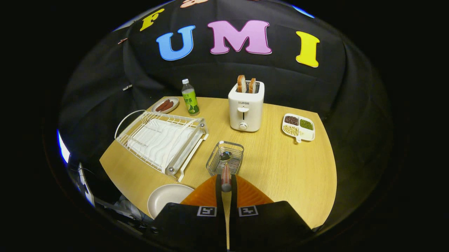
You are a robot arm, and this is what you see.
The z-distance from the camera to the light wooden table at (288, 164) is 12.3 inches.
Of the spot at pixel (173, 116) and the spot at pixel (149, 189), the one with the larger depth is the spot at pixel (173, 116).
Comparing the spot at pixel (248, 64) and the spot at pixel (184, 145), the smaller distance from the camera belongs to the spot at pixel (184, 145).
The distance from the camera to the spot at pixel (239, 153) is 12.5 inches.
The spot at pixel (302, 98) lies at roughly 24.7 inches from the camera.
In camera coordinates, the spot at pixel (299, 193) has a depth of 9.1 inches.
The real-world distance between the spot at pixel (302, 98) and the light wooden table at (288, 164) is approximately 22.6 inches.
